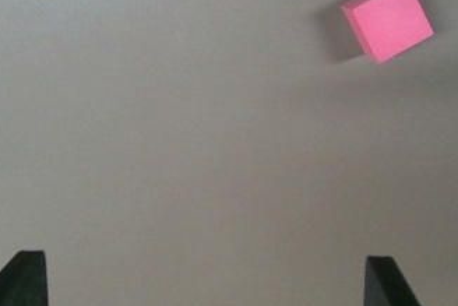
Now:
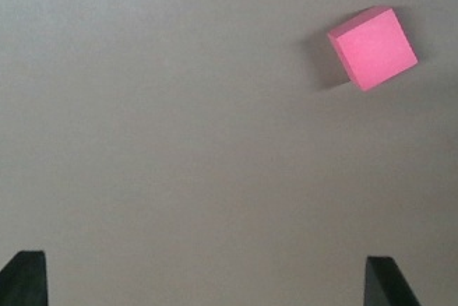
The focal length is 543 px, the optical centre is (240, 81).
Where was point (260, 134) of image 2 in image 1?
[273, 108]
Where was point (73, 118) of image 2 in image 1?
[86, 92]
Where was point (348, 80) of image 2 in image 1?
[363, 52]
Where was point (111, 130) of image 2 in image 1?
[124, 105]
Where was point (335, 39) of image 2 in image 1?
[350, 11]
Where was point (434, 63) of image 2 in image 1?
[451, 35]
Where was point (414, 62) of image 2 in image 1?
[429, 34]
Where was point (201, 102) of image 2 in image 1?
[215, 76]
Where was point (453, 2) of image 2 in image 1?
out of view
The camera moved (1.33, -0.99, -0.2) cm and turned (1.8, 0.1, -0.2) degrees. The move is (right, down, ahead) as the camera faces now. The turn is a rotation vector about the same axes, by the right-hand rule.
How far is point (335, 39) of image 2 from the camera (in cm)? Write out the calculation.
In image 1: (350, 11)
Lens distortion: small
Corrected for the turn = (350, 11) rotated by (-1.8, -0.1, 0.2) degrees = (349, 29)
Parallax in x = 349 − 335 = 14 px
Pixels from centre = 349 − 240 = 109 px
Depth = (focal length × move right − pixels from centre × move ahead) / parallax = (543 × 1.33 − 109 × (-0.2)) / 14 = (722.19 − (-21.8)) / 14 = 743.99 / 14 = 53.1 cm
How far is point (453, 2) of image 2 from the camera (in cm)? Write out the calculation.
In image 1: out of view, so can't triangulate
Estimated depth ≈ 56.3 cm
